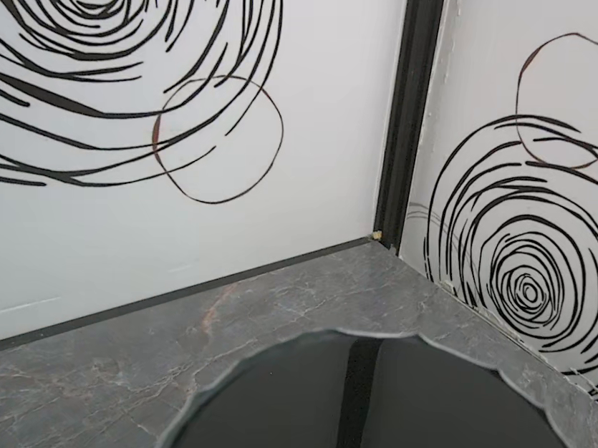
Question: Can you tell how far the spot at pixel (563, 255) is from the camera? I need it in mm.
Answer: Around 434 millimetres

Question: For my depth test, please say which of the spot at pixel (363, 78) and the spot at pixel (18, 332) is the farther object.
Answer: The spot at pixel (363, 78)

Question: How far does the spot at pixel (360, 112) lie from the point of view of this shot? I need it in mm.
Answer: Around 549 millimetres

